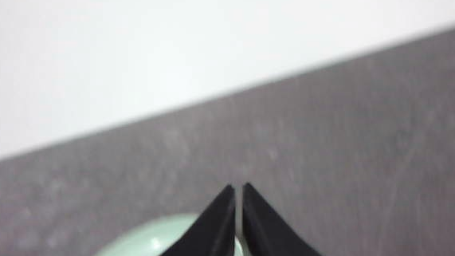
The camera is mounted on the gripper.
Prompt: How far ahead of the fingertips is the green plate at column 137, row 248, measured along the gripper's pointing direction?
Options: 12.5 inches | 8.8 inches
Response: 8.8 inches

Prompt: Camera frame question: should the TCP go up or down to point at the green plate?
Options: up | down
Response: down

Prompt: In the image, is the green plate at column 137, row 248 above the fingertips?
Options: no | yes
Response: no

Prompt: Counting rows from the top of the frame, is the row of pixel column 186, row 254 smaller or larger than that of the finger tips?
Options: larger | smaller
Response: larger

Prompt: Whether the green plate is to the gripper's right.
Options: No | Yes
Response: No

